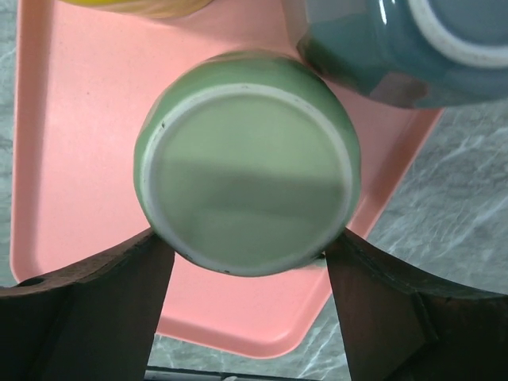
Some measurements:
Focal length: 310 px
**Question:** Gripper fixed: must the pink tray at column 94, row 69 move left to align with it?
**Answer:** no

**Question:** Regarding the picture, is the green mug at column 248, row 152 down or up from the pink tray at column 94, row 69?
**Answer:** down

**Question:** In the wrist camera image, does the pink tray at column 94, row 69 need to be moved right or left to be at the green mug at column 248, row 152?
**Answer:** right

**Question:** Is 130 millimetres of forward travel too little to carry the fingertips to the point where they line up with the pink tray at column 94, row 69?
**Answer:** no

**Question:** hey, quick one: if someone slid the green mug at column 248, row 152 over to the pink tray at column 94, row 69, would it be getting closer to the camera or farther from it?
**Answer:** farther

